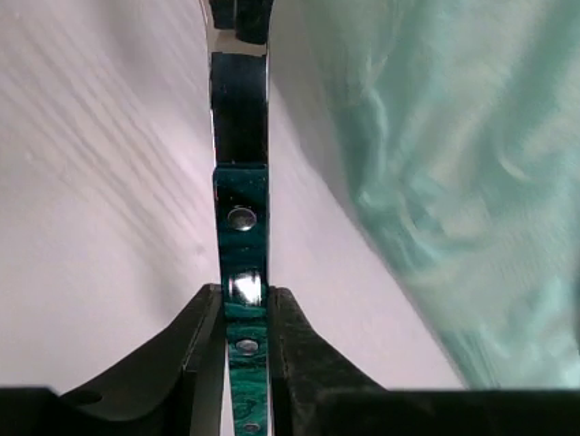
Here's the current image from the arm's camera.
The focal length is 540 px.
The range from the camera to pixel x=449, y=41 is 16 cm.
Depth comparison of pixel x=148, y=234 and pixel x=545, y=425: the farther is pixel x=148, y=234.
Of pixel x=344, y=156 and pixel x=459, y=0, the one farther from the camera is pixel x=344, y=156.
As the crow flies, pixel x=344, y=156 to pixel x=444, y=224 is 5 cm.
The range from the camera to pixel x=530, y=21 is 16 cm.
